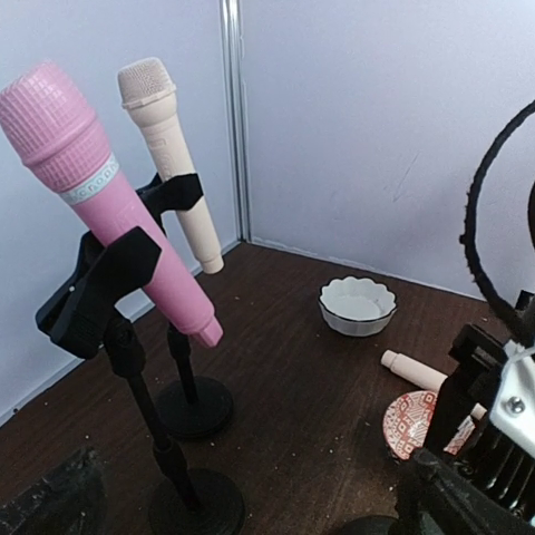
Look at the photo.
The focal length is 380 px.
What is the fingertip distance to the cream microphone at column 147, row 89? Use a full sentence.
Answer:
The gap between the jaw tips and the cream microphone at column 147, row 89 is about 285 millimeters.
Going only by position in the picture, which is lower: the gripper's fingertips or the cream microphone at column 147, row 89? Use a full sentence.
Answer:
In the picture, the gripper's fingertips appear lower than the cream microphone at column 147, row 89.
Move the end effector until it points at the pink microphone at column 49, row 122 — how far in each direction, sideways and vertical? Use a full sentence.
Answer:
Before approaching the pink microphone at column 49, row 122, the arm must first move 91 millimeters to the left and 92 millimeters up.
